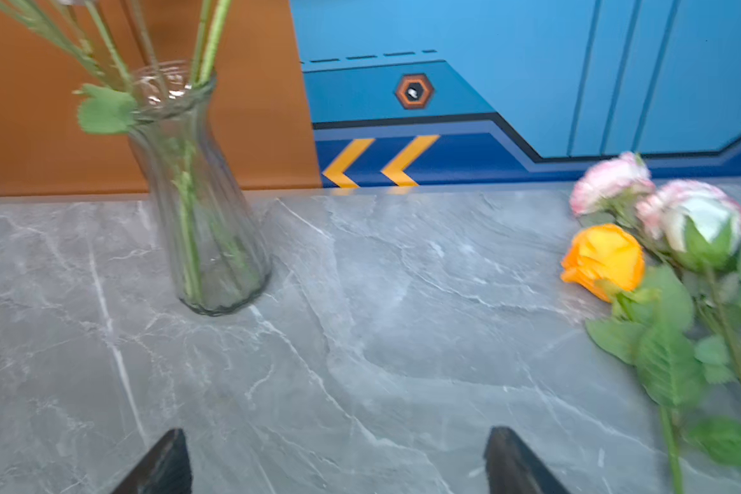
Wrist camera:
Which direction, right or left, would you tug the vase to get it farther from the middle of the image?
(A) left
(B) right
(A)
After spinning the image half a turn, is the vase on the left-hand side?
(A) yes
(B) no
(B)
